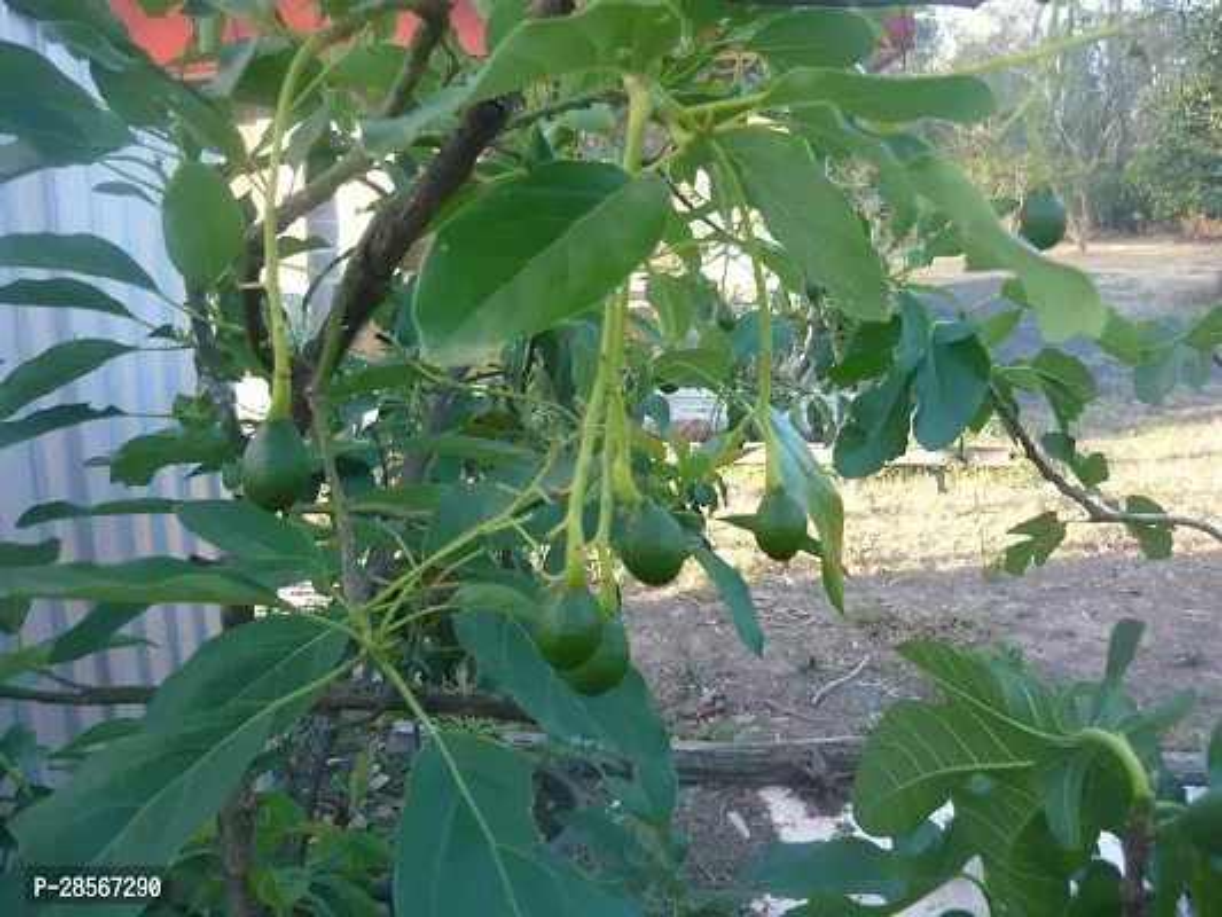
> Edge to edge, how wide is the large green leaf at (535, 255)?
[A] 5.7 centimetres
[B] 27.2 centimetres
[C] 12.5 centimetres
[A] 5.7 centimetres
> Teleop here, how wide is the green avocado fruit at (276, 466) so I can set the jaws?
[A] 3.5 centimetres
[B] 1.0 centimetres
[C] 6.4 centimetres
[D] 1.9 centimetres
[A] 3.5 centimetres
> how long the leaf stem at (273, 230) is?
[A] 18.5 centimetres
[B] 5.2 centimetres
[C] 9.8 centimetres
[A] 18.5 centimetres
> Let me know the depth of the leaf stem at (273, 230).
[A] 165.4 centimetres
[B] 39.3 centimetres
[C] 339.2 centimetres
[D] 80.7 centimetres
[D] 80.7 centimetres
